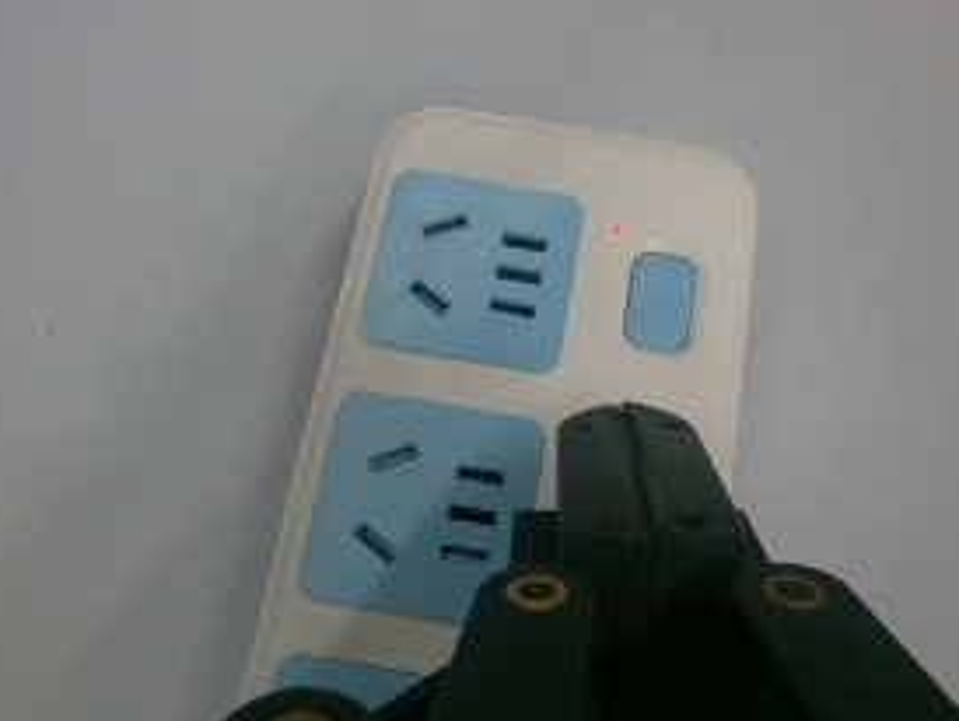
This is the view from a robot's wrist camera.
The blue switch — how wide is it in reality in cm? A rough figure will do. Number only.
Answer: 1
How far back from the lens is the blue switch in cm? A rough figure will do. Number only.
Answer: 13
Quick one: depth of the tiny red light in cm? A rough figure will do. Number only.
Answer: 14
